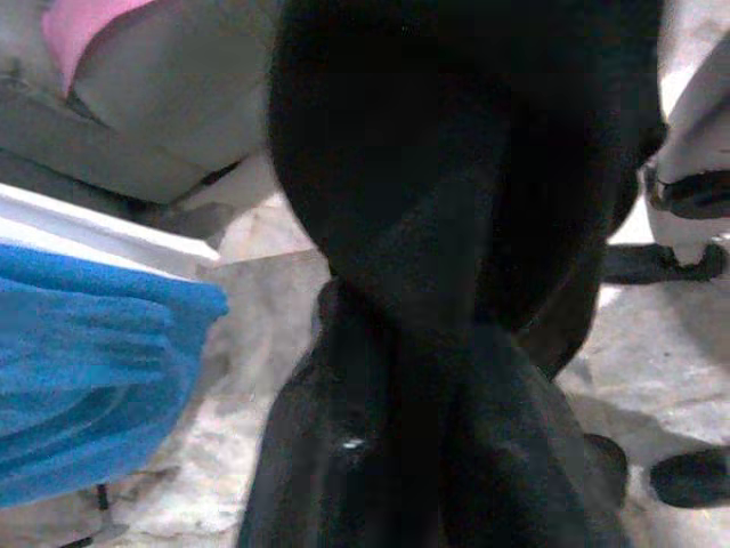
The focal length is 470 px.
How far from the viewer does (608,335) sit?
71.6 cm

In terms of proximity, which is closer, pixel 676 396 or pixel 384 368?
pixel 384 368

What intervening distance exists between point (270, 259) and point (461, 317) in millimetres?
978

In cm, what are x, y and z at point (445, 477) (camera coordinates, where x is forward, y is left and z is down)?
(6.1, -1.1, 2.7)

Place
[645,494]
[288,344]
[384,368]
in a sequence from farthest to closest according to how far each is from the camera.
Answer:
1. [288,344]
2. [645,494]
3. [384,368]

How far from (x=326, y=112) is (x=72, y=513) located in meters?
1.260

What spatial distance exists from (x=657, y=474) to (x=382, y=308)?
0.754 metres

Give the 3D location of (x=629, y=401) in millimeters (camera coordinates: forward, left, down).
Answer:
(681, -393, 188)

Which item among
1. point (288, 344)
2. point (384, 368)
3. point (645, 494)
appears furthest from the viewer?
point (288, 344)

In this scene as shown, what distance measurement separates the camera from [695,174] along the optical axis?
405 millimetres

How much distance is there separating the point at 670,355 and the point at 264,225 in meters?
0.814

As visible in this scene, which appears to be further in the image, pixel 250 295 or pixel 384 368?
pixel 250 295

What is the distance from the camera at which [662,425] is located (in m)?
0.657

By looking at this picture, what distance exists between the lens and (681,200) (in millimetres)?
420

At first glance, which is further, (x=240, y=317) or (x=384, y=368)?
(x=240, y=317)

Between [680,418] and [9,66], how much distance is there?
3.843 feet

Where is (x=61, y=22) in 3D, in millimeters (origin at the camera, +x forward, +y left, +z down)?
(801, 538, -447)

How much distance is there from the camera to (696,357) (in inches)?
26.01

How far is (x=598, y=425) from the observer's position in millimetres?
689

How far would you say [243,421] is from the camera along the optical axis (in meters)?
0.932

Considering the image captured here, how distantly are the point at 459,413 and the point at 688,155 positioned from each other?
44.7 centimetres

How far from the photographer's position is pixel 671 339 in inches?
26.68

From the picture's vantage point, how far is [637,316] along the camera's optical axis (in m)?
0.704
